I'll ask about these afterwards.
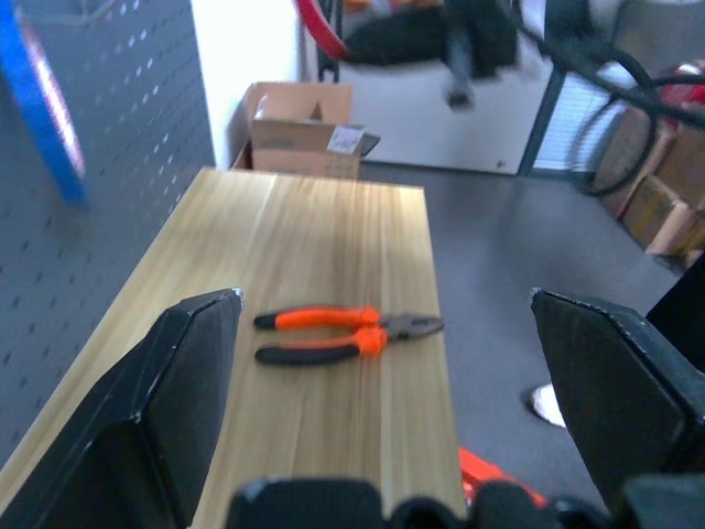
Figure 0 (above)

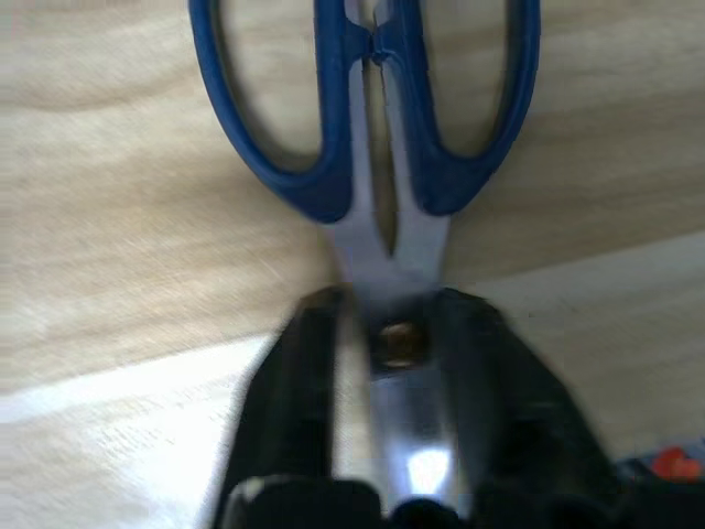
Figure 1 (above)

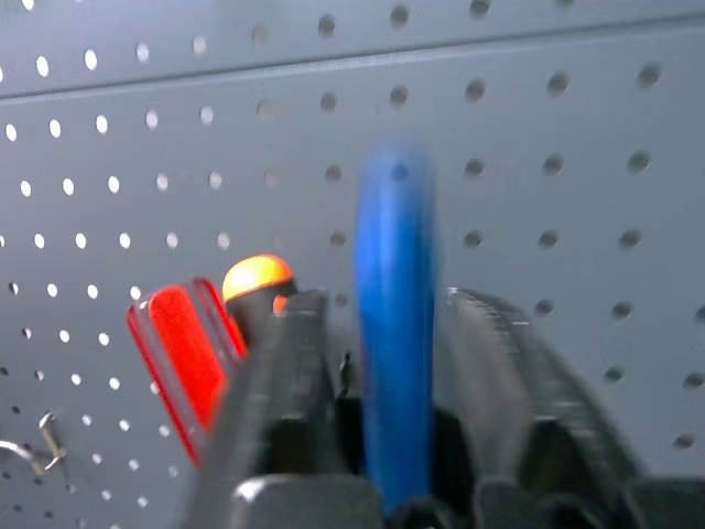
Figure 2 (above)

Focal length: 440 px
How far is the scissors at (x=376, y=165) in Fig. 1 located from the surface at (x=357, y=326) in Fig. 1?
approx 4.0 cm
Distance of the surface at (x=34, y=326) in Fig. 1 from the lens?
That's 11.1 cm.
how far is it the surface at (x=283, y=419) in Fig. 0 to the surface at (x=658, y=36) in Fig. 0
About 33.7 cm.
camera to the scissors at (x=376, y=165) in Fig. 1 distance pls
Somewhere near 10.5 cm.
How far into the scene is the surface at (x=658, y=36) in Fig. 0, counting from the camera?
Estimated at 25.3 cm.
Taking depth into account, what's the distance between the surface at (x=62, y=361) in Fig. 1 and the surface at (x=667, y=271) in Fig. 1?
Approximately 16.6 cm.
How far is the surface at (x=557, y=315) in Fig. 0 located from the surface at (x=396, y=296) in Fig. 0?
Close to 30.4 cm.
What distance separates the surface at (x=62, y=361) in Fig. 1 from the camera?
Approximately 11.3 cm.
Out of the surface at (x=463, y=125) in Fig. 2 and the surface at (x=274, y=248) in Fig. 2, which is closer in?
The surface at (x=463, y=125) in Fig. 2 is closer to the camera.
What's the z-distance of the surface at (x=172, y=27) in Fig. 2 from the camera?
About 16.7 cm.
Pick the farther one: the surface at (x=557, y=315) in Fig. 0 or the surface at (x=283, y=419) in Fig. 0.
The surface at (x=283, y=419) in Fig. 0.
